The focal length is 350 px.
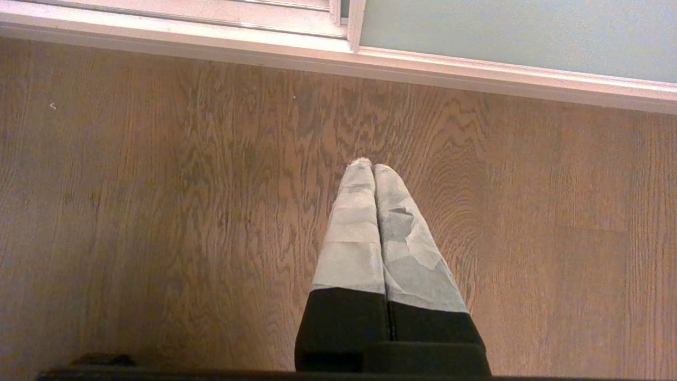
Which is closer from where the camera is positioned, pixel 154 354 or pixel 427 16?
pixel 427 16

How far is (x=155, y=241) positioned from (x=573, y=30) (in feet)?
2.270

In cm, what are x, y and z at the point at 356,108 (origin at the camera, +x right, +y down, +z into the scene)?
(3.3, -14.7, 62.9)

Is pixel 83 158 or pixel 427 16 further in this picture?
pixel 83 158

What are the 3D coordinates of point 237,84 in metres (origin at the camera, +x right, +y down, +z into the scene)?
(-0.178, -0.189, 0.622)

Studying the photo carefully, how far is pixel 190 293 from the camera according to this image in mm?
606

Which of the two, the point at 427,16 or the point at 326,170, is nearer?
the point at 427,16

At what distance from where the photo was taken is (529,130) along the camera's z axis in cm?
64.0

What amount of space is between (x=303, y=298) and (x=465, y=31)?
0.482 metres

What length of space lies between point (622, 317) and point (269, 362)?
65.1 cm

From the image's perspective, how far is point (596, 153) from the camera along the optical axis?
25.40 inches

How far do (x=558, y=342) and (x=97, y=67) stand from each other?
965 mm

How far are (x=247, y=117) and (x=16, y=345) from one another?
55.4 centimetres

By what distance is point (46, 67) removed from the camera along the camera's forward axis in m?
0.609

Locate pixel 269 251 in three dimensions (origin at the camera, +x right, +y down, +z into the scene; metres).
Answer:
(-0.120, 0.106, 0.614)

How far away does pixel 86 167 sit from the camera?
1.989 feet

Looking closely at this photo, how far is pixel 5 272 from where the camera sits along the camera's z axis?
59.4 cm

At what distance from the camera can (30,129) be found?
0.604 m

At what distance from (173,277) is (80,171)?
0.246m

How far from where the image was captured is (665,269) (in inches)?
25.47

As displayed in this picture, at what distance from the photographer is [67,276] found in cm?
59.8
